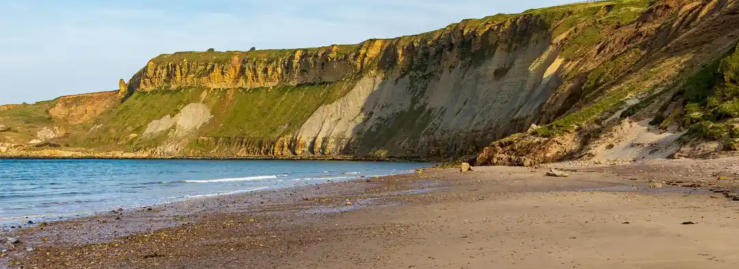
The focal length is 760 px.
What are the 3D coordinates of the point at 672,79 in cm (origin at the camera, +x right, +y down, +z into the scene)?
(1467, -265, 3644)

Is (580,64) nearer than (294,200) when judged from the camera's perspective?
No

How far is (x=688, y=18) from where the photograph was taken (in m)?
44.4

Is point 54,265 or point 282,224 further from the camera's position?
point 282,224

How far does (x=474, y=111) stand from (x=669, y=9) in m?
30.0

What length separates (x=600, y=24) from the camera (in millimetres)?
67118

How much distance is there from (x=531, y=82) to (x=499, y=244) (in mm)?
61952

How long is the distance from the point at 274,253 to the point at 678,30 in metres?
39.5

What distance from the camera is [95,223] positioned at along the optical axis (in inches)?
685

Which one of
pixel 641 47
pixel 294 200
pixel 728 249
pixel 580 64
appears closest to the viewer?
pixel 728 249

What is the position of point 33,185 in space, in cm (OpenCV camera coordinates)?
(-1630, 252, 3790)

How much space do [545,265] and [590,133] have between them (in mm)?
29300

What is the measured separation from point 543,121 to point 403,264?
4389 centimetres

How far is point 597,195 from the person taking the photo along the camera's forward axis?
1696 centimetres

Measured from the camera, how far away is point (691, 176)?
2125cm

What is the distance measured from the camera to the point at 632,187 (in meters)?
19.2

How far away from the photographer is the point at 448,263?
8.75 meters

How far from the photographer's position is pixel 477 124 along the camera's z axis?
75.5 meters

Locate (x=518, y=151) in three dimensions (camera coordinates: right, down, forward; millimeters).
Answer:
(7740, 901, 39152)

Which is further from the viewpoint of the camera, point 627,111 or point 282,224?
point 627,111

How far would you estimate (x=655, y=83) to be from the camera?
121 ft

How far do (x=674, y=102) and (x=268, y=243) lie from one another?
25699mm

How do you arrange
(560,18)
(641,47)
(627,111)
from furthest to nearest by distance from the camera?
(560,18), (641,47), (627,111)
